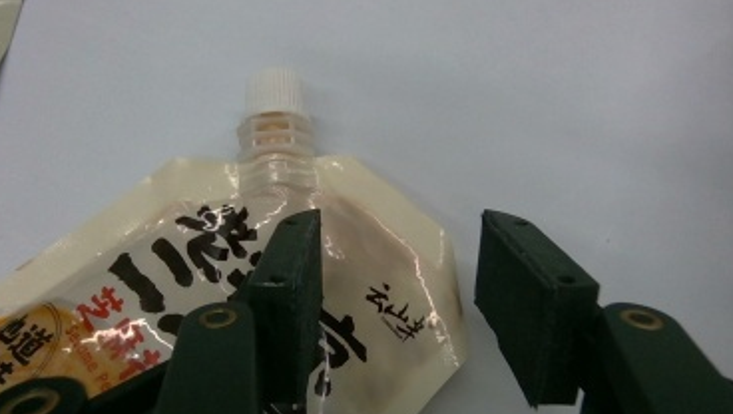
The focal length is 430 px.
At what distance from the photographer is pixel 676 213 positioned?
0.127m

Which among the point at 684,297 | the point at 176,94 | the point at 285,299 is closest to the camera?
the point at 285,299

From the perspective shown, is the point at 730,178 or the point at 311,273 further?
the point at 730,178

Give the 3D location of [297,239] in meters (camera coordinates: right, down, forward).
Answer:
(-0.013, 0.006, 0.083)

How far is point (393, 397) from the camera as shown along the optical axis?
100 mm

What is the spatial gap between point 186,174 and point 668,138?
0.501 feet

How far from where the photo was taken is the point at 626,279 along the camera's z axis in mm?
117

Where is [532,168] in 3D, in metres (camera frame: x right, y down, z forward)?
(0.051, -0.012, 0.134)

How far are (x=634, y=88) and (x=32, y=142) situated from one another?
0.199 metres

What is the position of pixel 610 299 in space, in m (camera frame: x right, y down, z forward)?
(0.065, 0.025, 0.115)

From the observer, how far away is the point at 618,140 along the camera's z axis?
0.140m

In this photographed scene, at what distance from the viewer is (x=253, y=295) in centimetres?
6.8

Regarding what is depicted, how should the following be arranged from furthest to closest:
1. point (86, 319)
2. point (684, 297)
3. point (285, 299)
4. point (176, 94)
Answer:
point (176, 94) > point (684, 297) > point (86, 319) > point (285, 299)

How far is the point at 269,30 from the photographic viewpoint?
15.9 cm

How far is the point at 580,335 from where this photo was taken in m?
0.068

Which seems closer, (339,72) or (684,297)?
(684,297)

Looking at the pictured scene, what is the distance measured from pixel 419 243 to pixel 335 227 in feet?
0.090

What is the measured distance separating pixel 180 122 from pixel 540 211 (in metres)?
0.115

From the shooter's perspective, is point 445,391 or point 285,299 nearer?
point 285,299

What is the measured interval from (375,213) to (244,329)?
5.7cm

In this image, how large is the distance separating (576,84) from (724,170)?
5.2 cm

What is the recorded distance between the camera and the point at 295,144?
5.03 inches

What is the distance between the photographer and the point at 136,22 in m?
0.160
